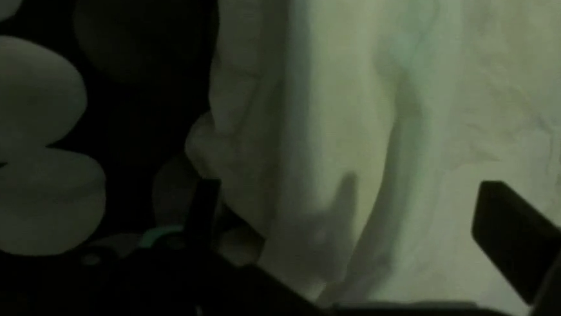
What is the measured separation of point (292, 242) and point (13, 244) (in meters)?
0.097

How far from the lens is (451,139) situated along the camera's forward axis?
0.310 metres

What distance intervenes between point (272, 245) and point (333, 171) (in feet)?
0.132

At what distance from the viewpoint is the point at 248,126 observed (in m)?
0.173

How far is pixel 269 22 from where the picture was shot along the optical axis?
15.8 centimetres

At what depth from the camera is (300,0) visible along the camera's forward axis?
0.149m

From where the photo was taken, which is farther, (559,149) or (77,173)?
(559,149)

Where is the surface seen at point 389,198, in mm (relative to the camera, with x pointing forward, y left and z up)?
(210, -48, -18)

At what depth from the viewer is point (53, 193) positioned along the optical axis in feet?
0.480

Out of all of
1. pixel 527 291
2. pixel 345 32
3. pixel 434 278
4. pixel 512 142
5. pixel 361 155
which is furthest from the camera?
pixel 512 142

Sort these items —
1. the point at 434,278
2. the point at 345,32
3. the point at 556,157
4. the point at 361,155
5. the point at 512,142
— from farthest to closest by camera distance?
the point at 556,157 → the point at 512,142 → the point at 434,278 → the point at 361,155 → the point at 345,32

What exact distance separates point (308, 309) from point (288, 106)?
0.287ft

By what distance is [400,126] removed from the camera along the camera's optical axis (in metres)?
0.206

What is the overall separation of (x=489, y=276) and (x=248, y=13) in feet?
0.873

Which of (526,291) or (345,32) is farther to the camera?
(345,32)

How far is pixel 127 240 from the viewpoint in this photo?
17.0 cm

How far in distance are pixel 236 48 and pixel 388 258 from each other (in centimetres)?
11.2

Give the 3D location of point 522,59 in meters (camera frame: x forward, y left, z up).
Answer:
(0.354, -0.177, 0.072)

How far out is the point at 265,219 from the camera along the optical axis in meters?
0.194

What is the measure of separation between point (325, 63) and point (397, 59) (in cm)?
4.5

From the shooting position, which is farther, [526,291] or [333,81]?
[333,81]

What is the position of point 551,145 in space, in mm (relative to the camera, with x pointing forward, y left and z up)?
(402, -223, 11)

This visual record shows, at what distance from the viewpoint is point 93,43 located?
5.55 inches
